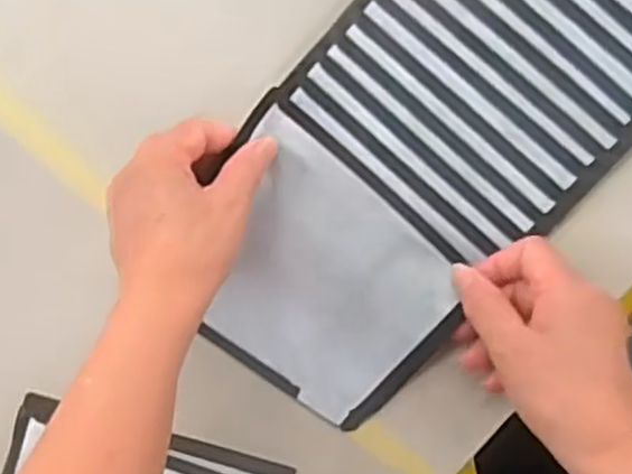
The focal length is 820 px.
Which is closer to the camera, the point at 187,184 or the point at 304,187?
the point at 187,184

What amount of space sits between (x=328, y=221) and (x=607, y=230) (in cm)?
15.8

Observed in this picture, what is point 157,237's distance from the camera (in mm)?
389

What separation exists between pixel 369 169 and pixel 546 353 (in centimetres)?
14.4

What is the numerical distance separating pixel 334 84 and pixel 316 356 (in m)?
0.161

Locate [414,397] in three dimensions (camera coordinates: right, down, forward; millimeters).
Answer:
(58, 95, 488)

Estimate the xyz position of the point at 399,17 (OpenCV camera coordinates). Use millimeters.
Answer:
(48, -126, 472)

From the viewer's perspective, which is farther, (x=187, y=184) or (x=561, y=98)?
(x=561, y=98)

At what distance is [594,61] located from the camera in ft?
1.525

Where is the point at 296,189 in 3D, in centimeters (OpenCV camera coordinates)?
(-1.1, -2.7, 48.0)

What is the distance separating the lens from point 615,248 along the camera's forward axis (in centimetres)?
46.2

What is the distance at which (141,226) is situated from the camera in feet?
1.308

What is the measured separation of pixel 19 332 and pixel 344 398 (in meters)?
0.220

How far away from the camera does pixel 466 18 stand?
1.537 ft

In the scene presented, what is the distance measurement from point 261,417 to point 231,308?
0.069 metres

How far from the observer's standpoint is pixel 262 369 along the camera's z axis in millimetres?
494

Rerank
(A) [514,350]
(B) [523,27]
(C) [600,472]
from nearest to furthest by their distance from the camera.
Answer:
(C) [600,472]
(A) [514,350]
(B) [523,27]

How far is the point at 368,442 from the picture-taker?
0.495m

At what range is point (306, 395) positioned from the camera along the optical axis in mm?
495

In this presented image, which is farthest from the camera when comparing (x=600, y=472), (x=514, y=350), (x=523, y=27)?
(x=523, y=27)

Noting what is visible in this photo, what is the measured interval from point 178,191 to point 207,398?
0.143m

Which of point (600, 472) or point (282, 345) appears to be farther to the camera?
point (282, 345)

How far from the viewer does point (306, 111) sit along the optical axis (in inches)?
18.77
